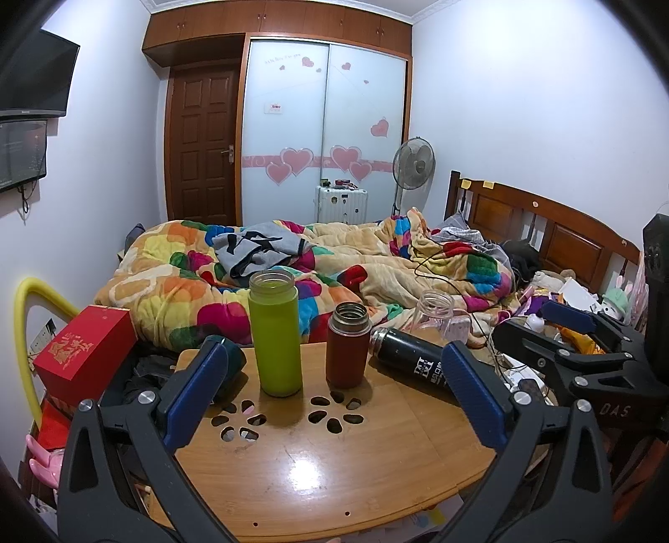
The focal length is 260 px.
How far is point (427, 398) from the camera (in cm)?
35.0
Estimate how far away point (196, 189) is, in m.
2.437
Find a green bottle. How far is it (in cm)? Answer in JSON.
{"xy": [272, 296], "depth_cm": 28.7}
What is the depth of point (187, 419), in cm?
7.1
